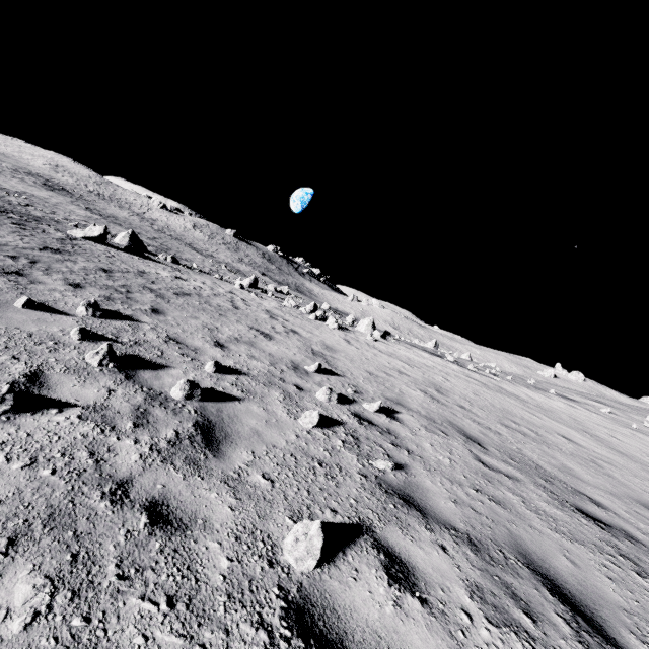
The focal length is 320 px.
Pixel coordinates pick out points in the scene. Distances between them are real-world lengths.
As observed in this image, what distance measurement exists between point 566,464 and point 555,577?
558 centimetres

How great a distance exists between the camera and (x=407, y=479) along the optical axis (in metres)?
4.45

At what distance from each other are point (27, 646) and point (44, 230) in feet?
64.8

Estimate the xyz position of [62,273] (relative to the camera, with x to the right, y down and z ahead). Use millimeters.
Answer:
(-7226, -1412, 8945)

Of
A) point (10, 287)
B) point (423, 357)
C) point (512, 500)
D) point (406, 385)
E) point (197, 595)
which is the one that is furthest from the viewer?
point (423, 357)

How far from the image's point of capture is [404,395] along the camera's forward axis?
8.84 m

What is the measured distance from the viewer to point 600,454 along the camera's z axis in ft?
32.4

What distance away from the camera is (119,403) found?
12.3ft

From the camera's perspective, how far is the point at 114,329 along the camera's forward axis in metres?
6.08

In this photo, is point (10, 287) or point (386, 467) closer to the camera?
point (386, 467)

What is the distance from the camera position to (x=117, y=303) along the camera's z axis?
7.91 metres

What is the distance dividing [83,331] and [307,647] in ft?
17.2

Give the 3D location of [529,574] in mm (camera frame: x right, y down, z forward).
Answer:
(2151, 2618, 3398)

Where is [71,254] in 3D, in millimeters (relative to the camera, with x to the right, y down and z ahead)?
(-9752, -2717, 12508)

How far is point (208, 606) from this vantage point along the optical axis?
6.50 feet

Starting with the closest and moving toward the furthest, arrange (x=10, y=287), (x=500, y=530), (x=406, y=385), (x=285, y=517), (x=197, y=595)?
(x=197, y=595)
(x=285, y=517)
(x=500, y=530)
(x=10, y=287)
(x=406, y=385)

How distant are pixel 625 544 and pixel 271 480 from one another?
18.5 feet

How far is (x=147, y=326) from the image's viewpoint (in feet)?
23.0

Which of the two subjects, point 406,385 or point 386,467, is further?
point 406,385

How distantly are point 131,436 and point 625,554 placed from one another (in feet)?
22.1

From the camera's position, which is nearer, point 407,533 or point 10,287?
point 407,533

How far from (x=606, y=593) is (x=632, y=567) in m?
1.29

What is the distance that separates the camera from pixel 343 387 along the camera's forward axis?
7637mm
